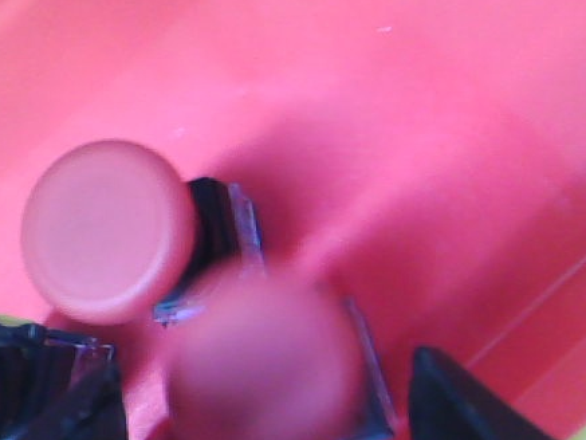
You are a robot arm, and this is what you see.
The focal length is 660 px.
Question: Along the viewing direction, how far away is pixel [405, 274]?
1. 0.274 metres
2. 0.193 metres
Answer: 2

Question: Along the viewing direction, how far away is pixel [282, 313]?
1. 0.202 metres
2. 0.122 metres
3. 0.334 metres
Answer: 2

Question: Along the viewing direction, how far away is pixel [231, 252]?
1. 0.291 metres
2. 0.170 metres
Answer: 2

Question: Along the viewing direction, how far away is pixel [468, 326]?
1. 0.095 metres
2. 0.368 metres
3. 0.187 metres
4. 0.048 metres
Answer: 3

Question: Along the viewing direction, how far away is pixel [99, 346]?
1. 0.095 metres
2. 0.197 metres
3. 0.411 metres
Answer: 2

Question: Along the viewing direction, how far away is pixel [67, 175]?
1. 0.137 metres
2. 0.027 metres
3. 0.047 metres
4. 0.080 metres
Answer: 1

